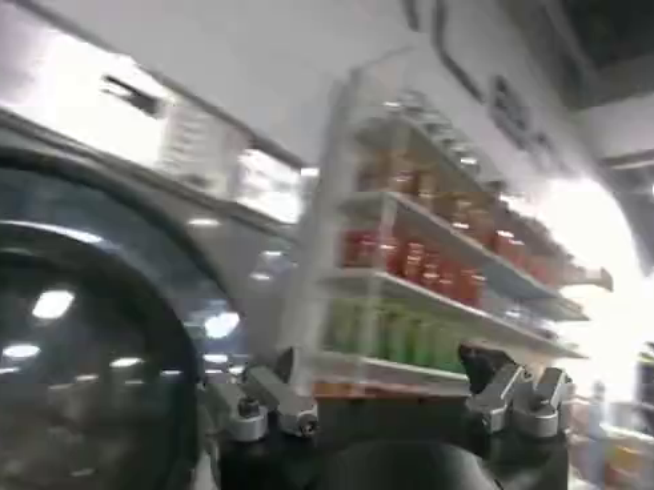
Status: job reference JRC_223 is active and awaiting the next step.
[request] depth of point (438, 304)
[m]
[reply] ~1.98 metres
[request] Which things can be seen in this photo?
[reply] A large round dark glass door, white shelves stocked with colourful goods, bright lights, a pale wall and a gripper at the bottom edge.
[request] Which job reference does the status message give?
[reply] JRC_223
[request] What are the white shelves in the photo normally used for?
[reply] They are used for holding and displaying goods.
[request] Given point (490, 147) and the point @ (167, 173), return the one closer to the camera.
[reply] the point @ (167, 173)
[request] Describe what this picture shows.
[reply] A blurry, tilted view shows a big round dark glass door on the left and white shelves of red, green and orange goods beside it, with gripper jaws at the bottom.
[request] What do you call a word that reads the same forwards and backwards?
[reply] A palindrome
